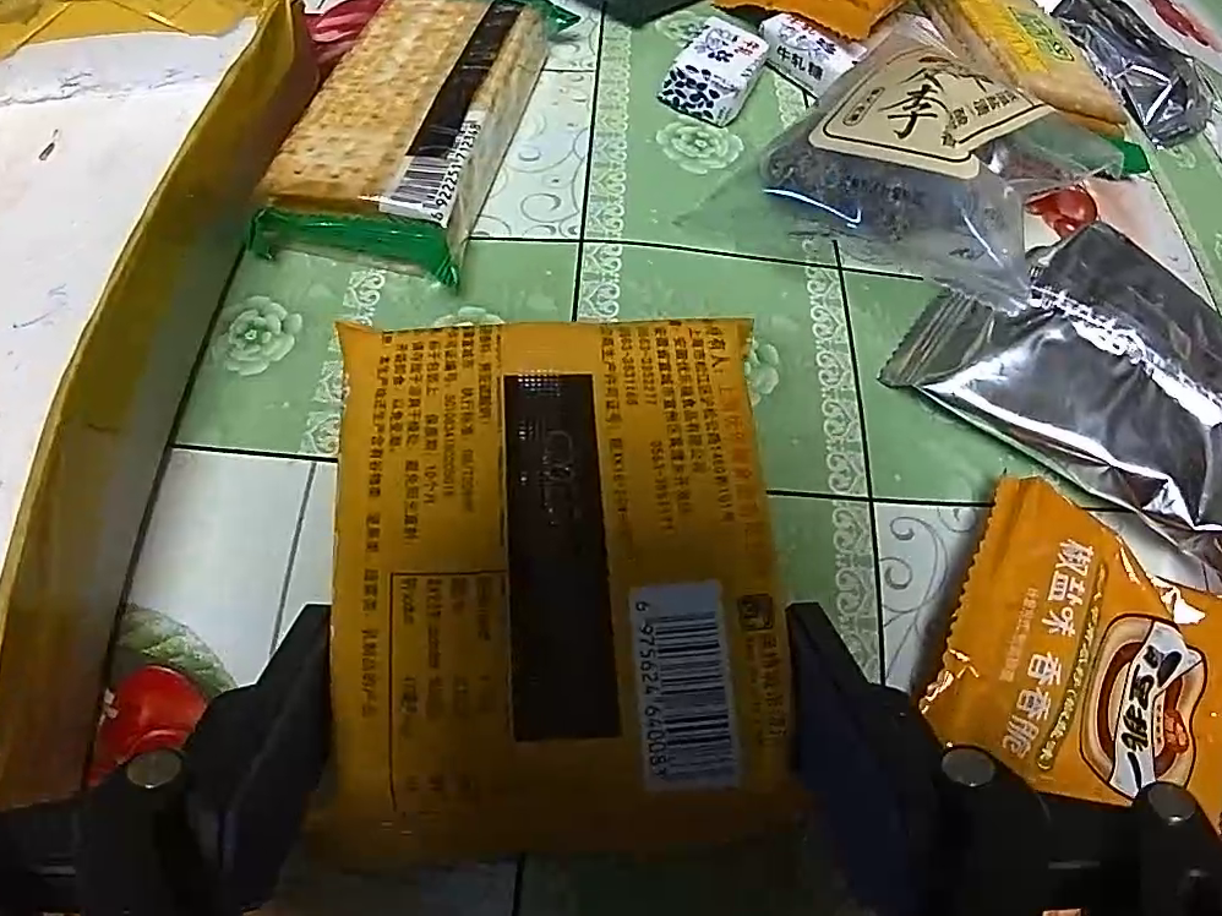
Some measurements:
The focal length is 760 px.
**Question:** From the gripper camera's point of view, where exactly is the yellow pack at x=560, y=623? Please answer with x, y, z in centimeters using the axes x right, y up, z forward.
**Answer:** 0.0, -2.8, 10.3

